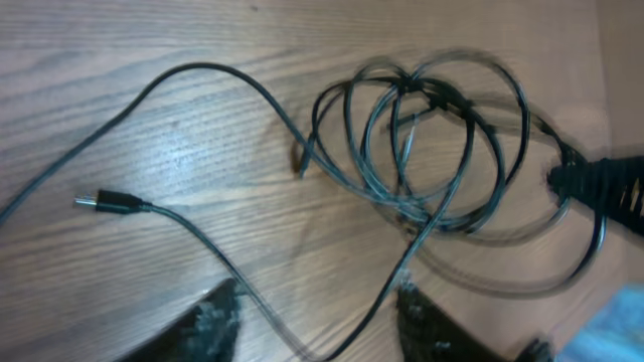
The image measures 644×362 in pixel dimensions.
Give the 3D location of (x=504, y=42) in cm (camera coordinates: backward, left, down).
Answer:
(-52.2, -29.3, -22.4)

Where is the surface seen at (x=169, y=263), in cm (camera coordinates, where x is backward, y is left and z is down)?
(-26.5, 12.5, 6.7)

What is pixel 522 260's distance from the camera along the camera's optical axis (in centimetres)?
53.6

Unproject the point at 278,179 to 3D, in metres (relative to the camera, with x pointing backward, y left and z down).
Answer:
(-0.315, 0.043, -0.002)

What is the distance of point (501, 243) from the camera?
0.51m

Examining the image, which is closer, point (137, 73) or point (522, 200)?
point (137, 73)

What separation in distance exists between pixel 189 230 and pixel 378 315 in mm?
235

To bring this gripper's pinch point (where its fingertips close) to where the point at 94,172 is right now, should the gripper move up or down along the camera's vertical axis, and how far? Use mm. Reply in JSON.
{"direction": "up", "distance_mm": 41}

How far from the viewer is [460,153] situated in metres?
0.46

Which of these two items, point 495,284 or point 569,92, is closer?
point 495,284

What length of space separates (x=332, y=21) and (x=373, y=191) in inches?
7.47

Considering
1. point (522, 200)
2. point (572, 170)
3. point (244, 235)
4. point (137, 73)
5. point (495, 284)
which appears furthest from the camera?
point (522, 200)

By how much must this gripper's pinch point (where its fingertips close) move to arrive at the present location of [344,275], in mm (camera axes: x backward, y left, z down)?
(-258, -25, 67)

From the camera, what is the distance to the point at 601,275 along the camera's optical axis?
696 mm

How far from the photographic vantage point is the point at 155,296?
259 mm

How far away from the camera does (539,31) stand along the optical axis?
582mm

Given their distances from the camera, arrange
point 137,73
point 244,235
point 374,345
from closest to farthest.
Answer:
point 137,73
point 244,235
point 374,345

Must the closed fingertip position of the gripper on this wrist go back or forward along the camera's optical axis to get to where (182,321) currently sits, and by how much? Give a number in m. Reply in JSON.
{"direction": "back", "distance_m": 0.029}

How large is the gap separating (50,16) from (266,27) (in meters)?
0.16

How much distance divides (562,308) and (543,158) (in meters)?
0.29

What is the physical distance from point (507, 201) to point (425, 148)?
203 mm

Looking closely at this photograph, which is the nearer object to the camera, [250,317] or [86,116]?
[86,116]

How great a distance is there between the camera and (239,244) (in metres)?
0.29

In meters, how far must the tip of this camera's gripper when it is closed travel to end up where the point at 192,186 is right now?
0.21

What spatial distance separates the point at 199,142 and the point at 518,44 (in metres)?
0.55

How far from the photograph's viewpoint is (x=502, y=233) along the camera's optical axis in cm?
50.9

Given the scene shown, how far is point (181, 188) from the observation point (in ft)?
0.89
